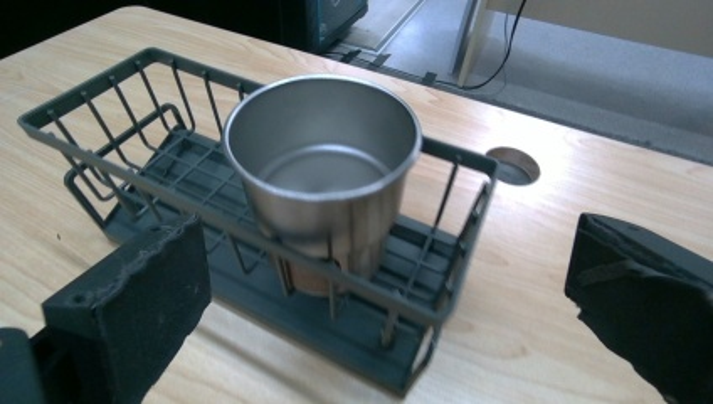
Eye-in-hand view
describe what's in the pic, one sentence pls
A shiny metal cup sits in a dark wire basket on a light wood-grain table, with two dark gripper fingers at the left and right edges of the view.

How far away from the viewer does the spot at pixel (x=375, y=201) sit? In cm, please.
12.9 centimetres

What's the z-distance of the spot at pixel (x=671, y=216) from the camera? In cm, please.
29.3 centimetres

Verify: the spot at pixel (x=685, y=79) has smaller depth from the camera than the steel cup at (x=325, y=177).
no

Which has the larger distance to the camera, the spot at pixel (x=68, y=125) or the spot at pixel (x=150, y=320)?
the spot at pixel (x=68, y=125)

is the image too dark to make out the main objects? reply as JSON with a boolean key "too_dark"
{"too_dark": false}

